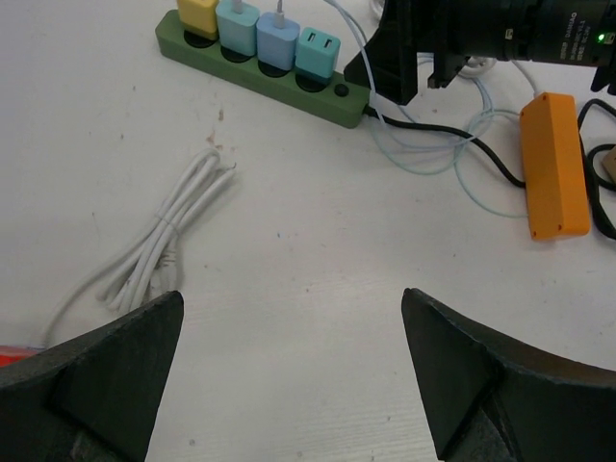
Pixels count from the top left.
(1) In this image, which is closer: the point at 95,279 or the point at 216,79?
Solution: the point at 95,279
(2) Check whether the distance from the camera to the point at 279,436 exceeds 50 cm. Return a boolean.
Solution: false
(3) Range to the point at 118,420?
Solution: 9.6 cm
